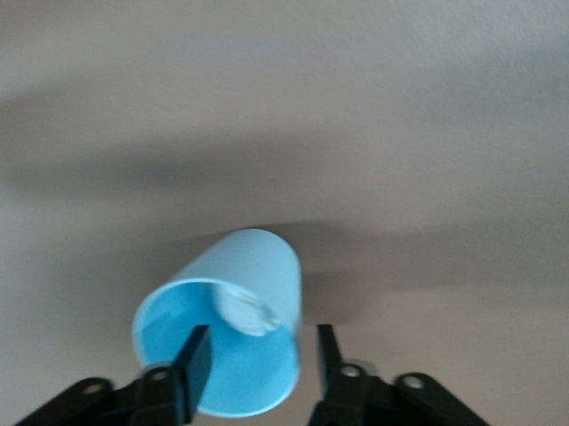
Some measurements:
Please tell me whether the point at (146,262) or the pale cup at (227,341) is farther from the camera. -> The point at (146,262).
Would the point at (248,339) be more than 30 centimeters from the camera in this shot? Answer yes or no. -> No.
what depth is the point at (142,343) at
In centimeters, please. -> 14.8 centimeters.
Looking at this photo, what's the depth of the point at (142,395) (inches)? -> 4.0 inches.
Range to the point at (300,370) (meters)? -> 0.244 meters.
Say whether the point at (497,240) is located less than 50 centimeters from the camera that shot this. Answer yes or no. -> Yes.
